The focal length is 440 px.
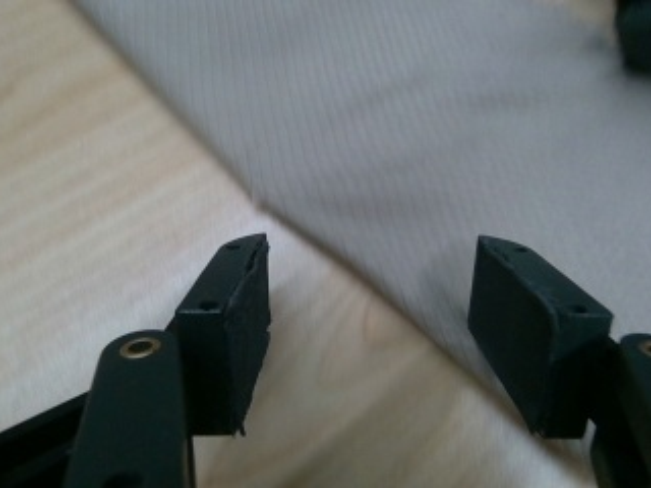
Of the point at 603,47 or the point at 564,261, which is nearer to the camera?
the point at 564,261

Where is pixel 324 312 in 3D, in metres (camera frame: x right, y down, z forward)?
(0.000, 0.017, 0.111)

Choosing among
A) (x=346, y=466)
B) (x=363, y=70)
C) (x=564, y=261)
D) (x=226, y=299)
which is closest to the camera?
(x=226, y=299)

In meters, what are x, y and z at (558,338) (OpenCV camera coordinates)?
(0.036, 0.014, 0.067)

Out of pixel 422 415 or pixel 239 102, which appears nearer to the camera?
pixel 422 415

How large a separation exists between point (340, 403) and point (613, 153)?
0.109 metres

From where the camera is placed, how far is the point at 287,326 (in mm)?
109

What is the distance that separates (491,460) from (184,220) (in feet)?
0.315

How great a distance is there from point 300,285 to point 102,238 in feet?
0.179

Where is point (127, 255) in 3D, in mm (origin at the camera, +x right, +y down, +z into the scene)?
(-52, 3, 116)

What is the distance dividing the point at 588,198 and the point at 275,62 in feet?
0.341

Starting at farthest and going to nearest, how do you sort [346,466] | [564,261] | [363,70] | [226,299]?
[363,70] > [564,261] > [346,466] > [226,299]

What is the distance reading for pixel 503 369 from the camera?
8.1cm

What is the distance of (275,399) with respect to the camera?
0.336ft

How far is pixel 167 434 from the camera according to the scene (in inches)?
2.03

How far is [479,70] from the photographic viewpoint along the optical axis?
0.142 m

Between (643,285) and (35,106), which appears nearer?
(643,285)

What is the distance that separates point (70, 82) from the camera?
0.139 m

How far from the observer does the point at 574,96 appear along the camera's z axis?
0.456ft

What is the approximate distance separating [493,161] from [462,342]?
0.180 ft

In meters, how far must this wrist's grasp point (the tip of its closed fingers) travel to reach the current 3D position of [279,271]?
0.022

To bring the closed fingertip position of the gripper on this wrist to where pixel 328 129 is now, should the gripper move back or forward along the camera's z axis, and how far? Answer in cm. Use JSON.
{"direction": "forward", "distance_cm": 1.9}

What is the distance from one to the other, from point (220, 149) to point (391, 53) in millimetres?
65

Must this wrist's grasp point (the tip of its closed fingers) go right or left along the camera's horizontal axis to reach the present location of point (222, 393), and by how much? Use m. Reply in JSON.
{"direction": "left", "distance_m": 0.027}

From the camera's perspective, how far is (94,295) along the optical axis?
4.40 inches

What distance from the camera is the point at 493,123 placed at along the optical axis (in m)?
0.134

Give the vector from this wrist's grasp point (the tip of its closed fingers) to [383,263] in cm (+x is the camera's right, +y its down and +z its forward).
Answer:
(0.5, -0.3, 0.2)
